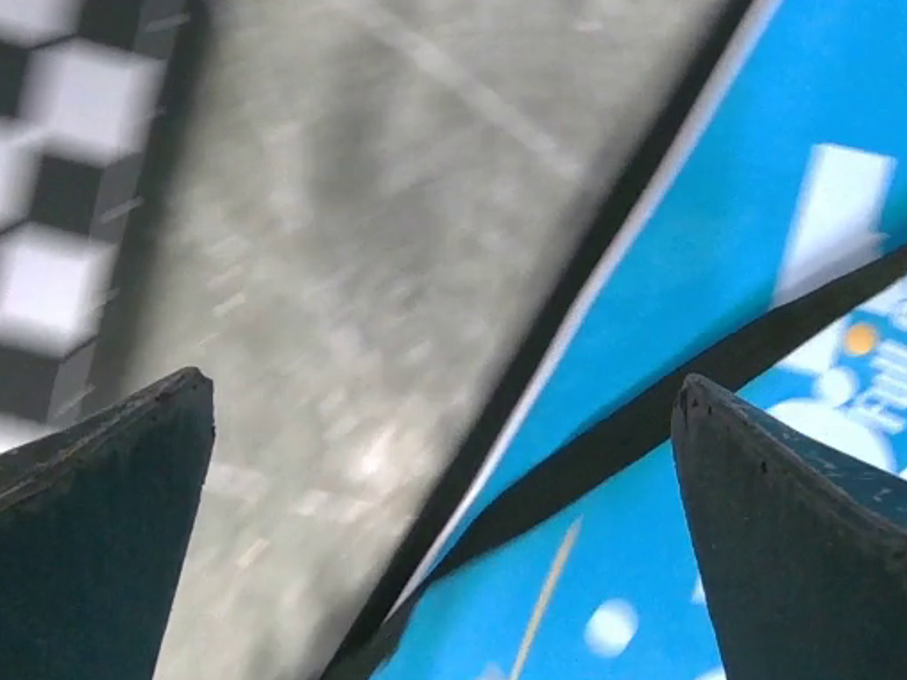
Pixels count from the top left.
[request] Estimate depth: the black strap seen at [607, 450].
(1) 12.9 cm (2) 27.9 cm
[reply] (2) 27.9 cm
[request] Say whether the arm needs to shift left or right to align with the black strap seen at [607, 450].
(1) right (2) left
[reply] (1) right
